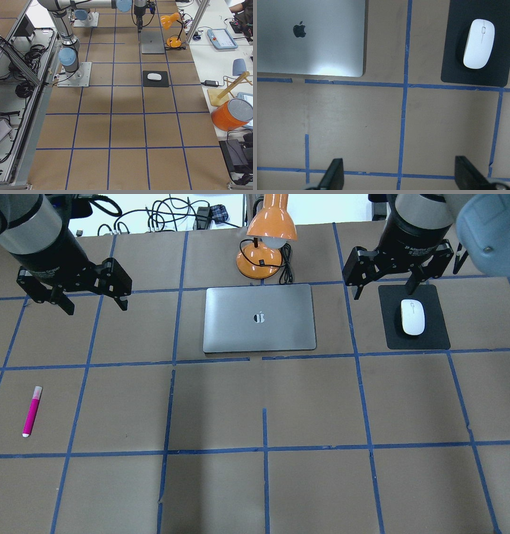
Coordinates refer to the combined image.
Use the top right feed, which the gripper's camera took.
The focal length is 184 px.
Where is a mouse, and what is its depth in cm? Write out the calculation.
Pixel: (479, 43)
Edge pixels: (473, 69), (485, 20)
Apparent size = sqrt((485 - 473)^2 + (69 - 20)^2) = 50 px
True size: about 11.1 cm
Depth = focal length * true size / apparent size = 184 * 11.1 / 50 = 40.8 cm
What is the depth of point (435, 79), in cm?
45.1
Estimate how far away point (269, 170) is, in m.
0.494
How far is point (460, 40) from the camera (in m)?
0.437
